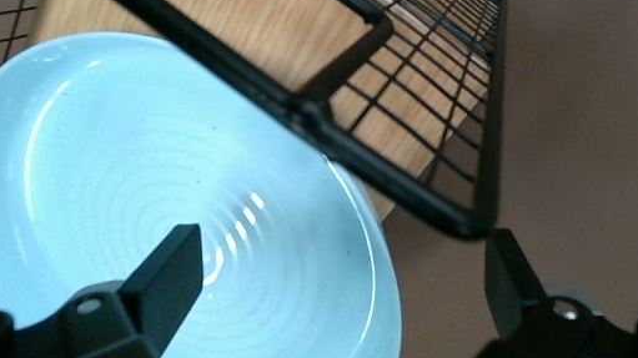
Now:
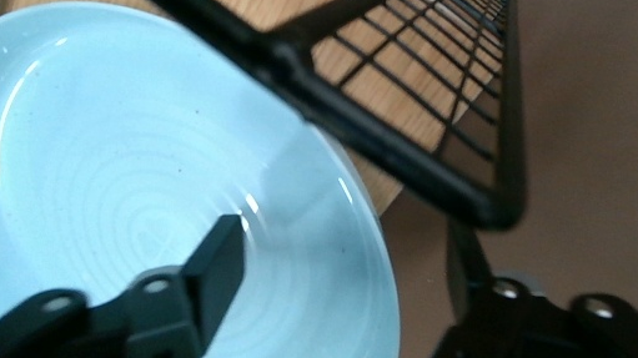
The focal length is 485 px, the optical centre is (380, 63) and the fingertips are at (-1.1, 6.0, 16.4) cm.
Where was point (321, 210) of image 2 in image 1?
[328, 215]
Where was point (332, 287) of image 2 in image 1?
[339, 287]
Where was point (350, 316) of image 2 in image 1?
[355, 313]
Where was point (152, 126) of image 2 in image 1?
[173, 143]
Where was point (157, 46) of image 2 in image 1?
[177, 70]
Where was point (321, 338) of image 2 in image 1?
[328, 334]
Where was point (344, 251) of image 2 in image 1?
[350, 253]
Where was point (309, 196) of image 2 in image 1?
[316, 203]
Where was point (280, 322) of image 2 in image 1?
[290, 319]
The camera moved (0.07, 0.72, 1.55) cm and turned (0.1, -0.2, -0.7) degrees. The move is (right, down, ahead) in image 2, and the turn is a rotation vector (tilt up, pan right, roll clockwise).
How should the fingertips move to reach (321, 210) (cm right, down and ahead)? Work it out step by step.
Match in image 1: (328, 215)
Lens distortion: small
Without the rotation = (328, 215) rotated by (-0.1, 0.2, 0.7) degrees = (328, 215)
Shift in x = 328 − 321 = 7 px, too small to triangulate
Estimated depth ≈ 15.3 cm
Right of the camera = (x − centre x) × depth / focal length = (321 − 380) × 15.3 / 485 = -1.9 cm
Down from the camera = (y − centre y) × depth / focal length = (210 − 63) × 15.3 / 485 = 4.6 cm
From the fingertips = (right, down, depth) − fingertips = (-1.9, 4.6, 15.3) − (-1.1, 6.0, 16.4) = (-0.8, -1.4, -1.1) cm
Between the fingers? maybe
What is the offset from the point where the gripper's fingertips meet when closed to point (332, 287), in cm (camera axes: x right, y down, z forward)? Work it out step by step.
Match in image 1: (339, 287)
Lens distortion: small
Without the rotation = (339, 287) rotated by (-0.1, 0.2, 0.7) degrees = (338, 287)
Shift in x = 338 − 332 = 6 px, too small to triangulate
Estimated depth ≈ 15.9 cm
Right of the camera = (x − centre x) × depth / focal length = (332 − 380) × 15.9 / 485 = -1.6 cm
Down from the camera = (y − centre y) × depth / focal length = (287 − 63) × 15.9 / 485 = 7.3 cm
From the fingertips = (right, down, depth) − fingertips = (-1.6, 7.3, 15.9) − (-1.1, 6.0, 16.4) = (-0.5, 1.3, -0.5) cm
Between the fingers? maybe
